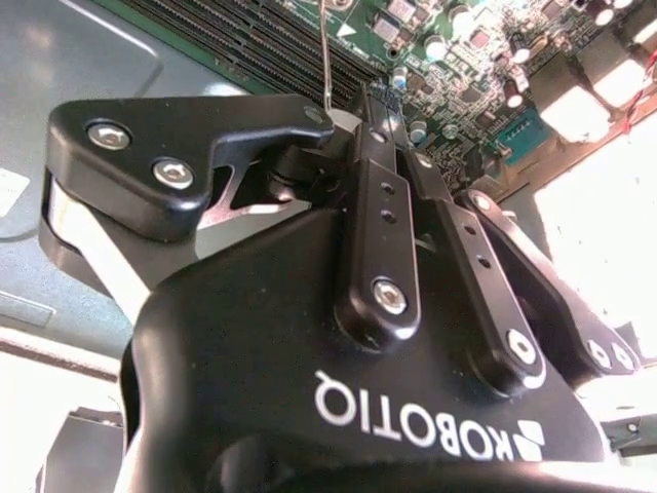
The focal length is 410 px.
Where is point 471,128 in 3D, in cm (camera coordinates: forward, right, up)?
(20.9, 7.4, 6.0)

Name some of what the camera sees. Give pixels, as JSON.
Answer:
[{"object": "thin wire locking lever", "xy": [325, 50]}]

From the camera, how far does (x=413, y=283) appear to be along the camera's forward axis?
6.9 centimetres

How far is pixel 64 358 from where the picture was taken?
10.9 cm

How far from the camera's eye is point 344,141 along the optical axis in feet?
0.369

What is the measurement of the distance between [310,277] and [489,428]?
3.5 centimetres

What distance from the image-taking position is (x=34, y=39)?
0.520ft

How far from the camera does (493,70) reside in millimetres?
184

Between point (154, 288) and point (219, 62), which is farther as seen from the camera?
point (219, 62)

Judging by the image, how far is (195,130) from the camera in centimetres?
8.0

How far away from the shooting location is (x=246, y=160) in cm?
9.5

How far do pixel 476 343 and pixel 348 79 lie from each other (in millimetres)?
159

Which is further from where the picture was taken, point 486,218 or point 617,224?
point 617,224

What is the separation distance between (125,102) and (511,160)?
0.188 m

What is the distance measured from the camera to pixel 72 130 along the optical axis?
2.60 inches

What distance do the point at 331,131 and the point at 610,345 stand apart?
8.1 cm

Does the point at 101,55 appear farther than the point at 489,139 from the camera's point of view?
No

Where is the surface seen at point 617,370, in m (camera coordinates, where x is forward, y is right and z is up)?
(0.081, 0.058, -0.025)
